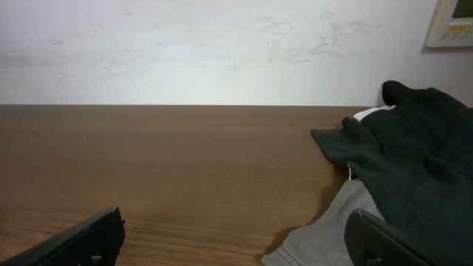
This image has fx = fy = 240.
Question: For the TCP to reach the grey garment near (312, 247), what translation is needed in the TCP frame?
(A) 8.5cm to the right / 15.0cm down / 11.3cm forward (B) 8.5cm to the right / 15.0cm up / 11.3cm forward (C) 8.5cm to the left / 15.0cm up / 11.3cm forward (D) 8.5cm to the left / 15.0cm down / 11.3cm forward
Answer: A

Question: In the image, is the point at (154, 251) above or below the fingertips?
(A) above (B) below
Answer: B

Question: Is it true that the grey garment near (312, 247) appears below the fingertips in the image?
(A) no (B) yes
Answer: B

